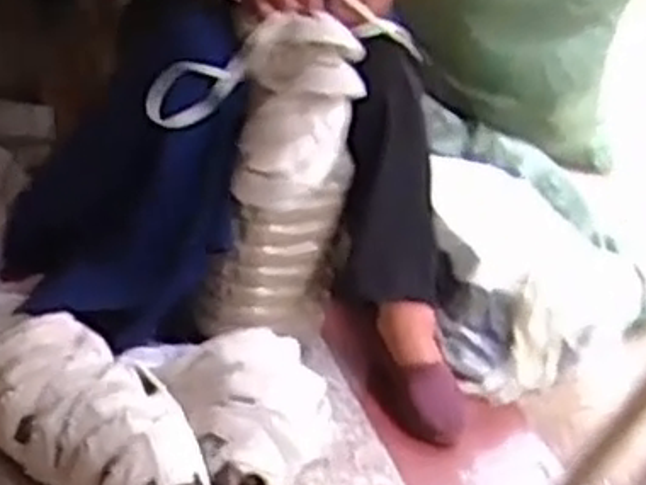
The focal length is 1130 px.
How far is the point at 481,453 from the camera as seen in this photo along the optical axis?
1495 mm

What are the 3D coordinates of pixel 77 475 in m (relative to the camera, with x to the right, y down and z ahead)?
(-0.249, 0.236, 1.121)

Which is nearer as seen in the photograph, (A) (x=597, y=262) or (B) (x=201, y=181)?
(B) (x=201, y=181)

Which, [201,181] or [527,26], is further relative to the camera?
[527,26]

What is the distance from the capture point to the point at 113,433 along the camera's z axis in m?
1.119

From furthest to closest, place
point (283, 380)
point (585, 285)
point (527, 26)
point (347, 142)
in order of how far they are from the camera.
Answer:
point (527, 26), point (585, 285), point (347, 142), point (283, 380)

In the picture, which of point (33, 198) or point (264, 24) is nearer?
point (264, 24)

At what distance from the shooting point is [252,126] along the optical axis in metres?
1.349

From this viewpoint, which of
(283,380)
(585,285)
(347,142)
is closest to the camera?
(283,380)

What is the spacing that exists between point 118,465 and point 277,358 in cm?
27.9

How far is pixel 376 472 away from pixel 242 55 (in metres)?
0.517

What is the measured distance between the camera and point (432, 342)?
1465 mm

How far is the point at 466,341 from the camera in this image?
4.899 feet

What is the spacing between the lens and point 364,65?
1373mm

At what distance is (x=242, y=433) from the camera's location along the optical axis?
116.5cm

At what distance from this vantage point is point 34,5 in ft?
6.136

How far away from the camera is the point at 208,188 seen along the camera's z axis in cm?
133.7

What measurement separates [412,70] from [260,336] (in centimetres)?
37.2

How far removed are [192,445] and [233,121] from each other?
396 mm

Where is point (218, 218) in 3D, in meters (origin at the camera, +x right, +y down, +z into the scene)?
(-0.126, -0.029, 1.356)

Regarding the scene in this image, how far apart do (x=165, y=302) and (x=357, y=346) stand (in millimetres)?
280

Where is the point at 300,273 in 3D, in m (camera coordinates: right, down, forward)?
(-0.031, 0.041, 1.487)

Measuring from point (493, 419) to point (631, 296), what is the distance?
318 millimetres
